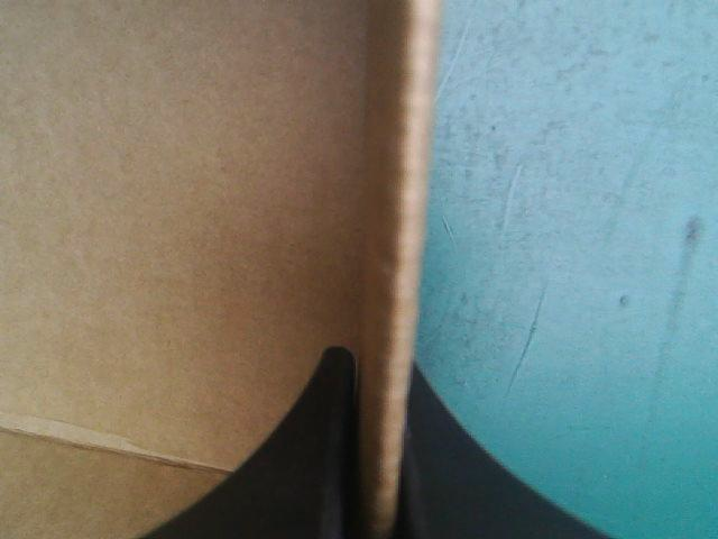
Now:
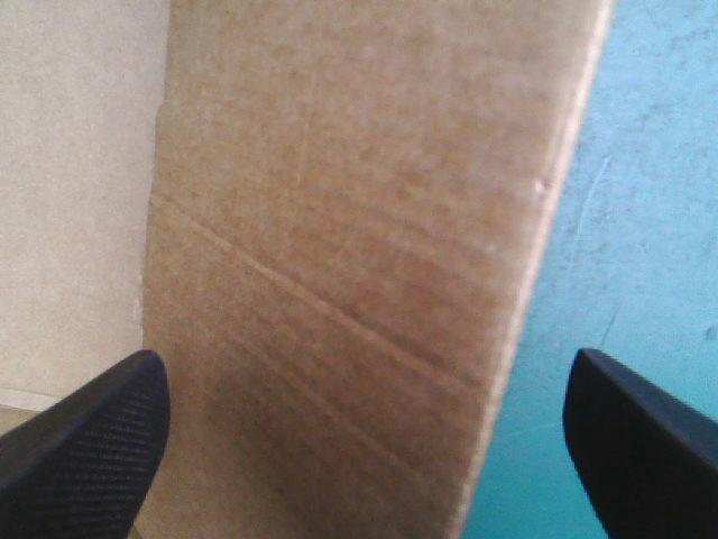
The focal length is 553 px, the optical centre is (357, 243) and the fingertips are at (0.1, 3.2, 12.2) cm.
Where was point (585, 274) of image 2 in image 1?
[515, 259]
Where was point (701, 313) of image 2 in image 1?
[614, 284]
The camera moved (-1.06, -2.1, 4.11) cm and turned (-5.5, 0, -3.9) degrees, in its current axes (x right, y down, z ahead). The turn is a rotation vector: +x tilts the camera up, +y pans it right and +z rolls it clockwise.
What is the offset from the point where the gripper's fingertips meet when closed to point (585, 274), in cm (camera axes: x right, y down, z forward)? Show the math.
Same point in image 1: (515, 259)
Lens distortion: small
Corrected for the turn = (515, 259) rotated by (5.5, 0, 3.9) degrees = (515, 217)
Parallax in x = 515 - 585 = -70 px
Pixels from centre = 515 - 357 = 158 px
Depth = (focal length * move right - pixels from centre * move ahead) / parallax = (553 * (-1.06) - 158 * 4.11) / (-70) = (-586.18 - 649.38) / (-70) = -1235.56 / (-70) = 17.7 cm
Right of the camera = (x - centre x) * depth / focal length = (585 - 357) * 17.7 / 553 = 7.3 cm
Down from the camera = (y - centre y) * depth / focal length = (274 - 243) * 17.7 / 553 = 1.0 cm
From the fingertips = (right, down, depth) - fingertips = (7.3, 1.0, 17.7) - (0.1, 3.2, 12.2) = (7.2, -2.2, 5.5) cm
Is that point where the fingertips would close? no
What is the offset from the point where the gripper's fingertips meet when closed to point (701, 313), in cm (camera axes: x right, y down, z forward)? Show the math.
Same point in image 1: (614, 284)
Lens distortion: small
Corrected for the turn = (614, 284) rotated by (5.5, 0, 3.9) degrees = (611, 248)
Parallax in x = 611 - 701 = -90 px
Pixels from centre = 611 - 357 = 254 px
Depth = (focal length * move right - pixels from centre * move ahead) / parallax = (553 * (-1.06) - 254 * 4.11) / (-90) = (-586.18 - 1043.94) / (-90) = -1630.12 / (-90) = 18.1 cm
Right of the camera ~ 11.1 cm
Down from the camera ~ 2.3 cm
From the fingertips = (right, down, depth) - fingertips = (11.1, 2.3, 18.1) - (0.1, 3.2, 12.2) = (11.0, -0.9, 5.9) cm
Is that point where the fingertips would close? no
